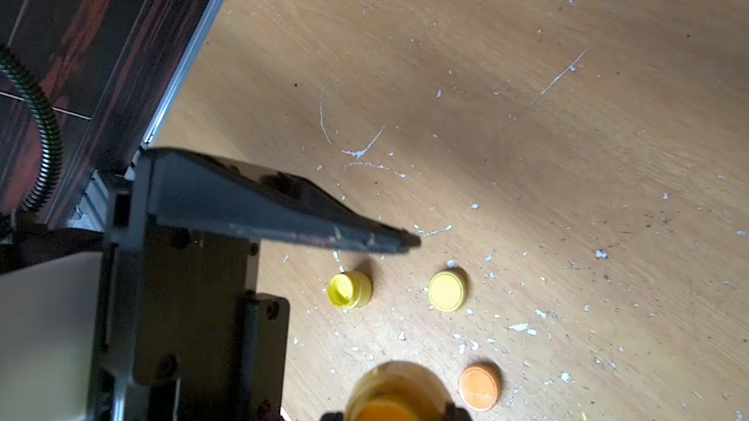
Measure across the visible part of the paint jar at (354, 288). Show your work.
True size ≈ 4.3 cm
Opposite edges: (327, 295), (372, 285)
Size in pixels = √((372 − 327)² + (295 − 285)²) = 46 px
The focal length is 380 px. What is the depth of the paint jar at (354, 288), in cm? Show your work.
Depth = focal length × true size / size in pixels = 380 × 4.3 / 46 = 35.5 cm
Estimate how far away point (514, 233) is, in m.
0.31
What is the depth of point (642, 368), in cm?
26.6
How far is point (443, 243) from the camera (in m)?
0.34
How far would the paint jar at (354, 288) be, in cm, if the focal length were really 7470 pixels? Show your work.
Depth = focal length × true size / size in pixels = 7470 × 4.3 / 46 = 698.3 cm
